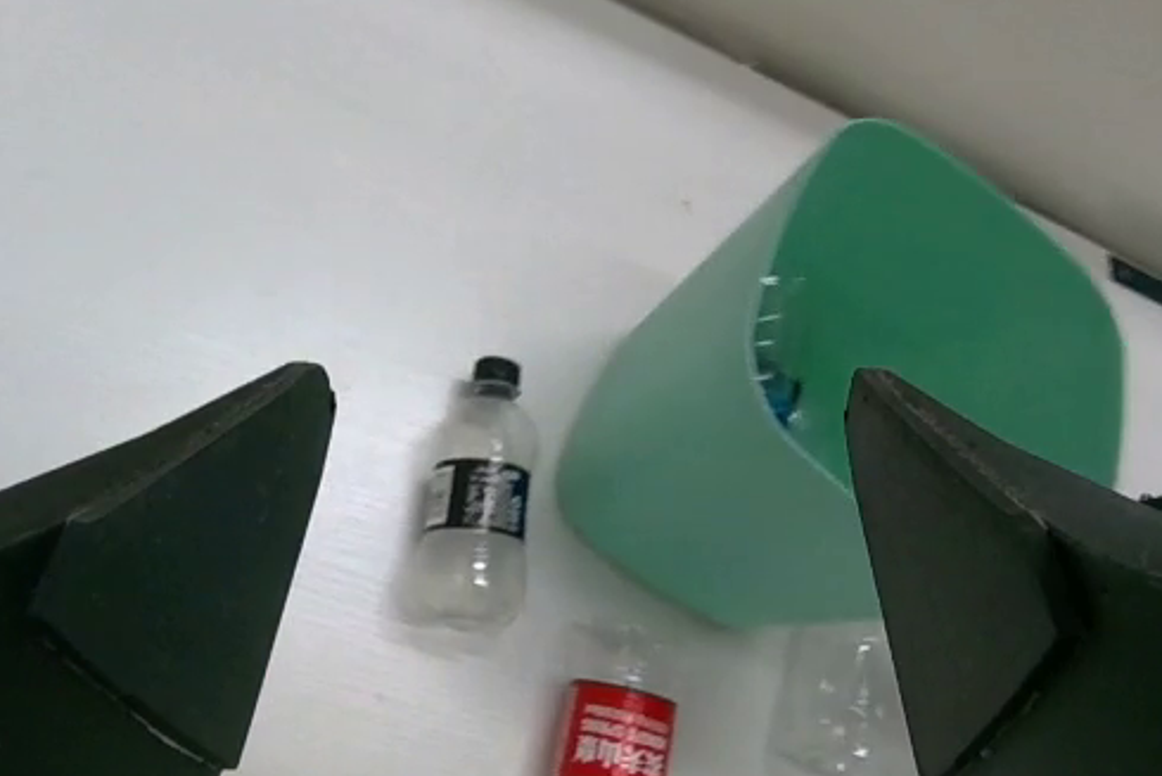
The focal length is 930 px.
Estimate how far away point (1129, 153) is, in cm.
86.8
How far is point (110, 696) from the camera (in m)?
0.09
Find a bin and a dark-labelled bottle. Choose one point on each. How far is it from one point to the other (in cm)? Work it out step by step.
Bin: at (707, 461), depth ≈ 43.2 cm
Dark-labelled bottle: at (473, 497), depth ≈ 51.6 cm
Difference across the image ≈ 12.7 cm
Depth difference = 51.6 - 43.2 = 8.4 cm
Distance = sqrt(difference across the image^2 + depth difference^2) = sqrt(12.7^2 + 8.4^2) = 15.2 cm
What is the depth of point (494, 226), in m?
0.65
